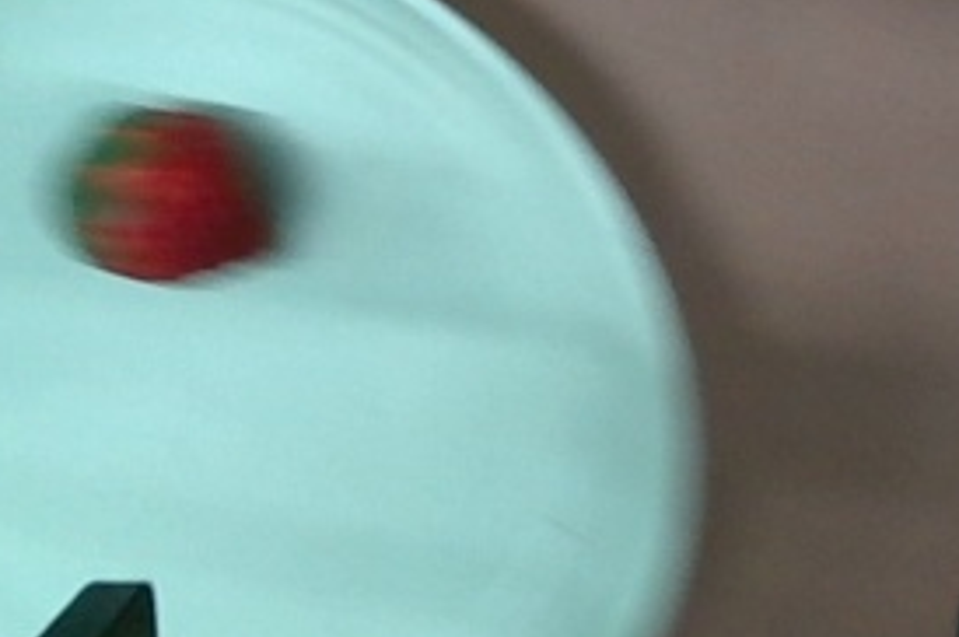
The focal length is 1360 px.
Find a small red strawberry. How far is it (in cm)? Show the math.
Pixel: (169, 204)
Edge pixels: (76, 218), (250, 167)
Apparent span = sqrt((250 - 76)**2 + (218 - 167)**2) = 181 px
Real span ~ 3.1 cm
Depth = focal length * real span / apparent span = 1360 * 3.1 / 181 = 23.3 cm
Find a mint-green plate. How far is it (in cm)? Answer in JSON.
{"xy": [390, 456], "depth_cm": 26.4}
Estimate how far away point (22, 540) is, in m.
0.275
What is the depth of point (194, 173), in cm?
23.4
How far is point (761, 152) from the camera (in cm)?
24.8
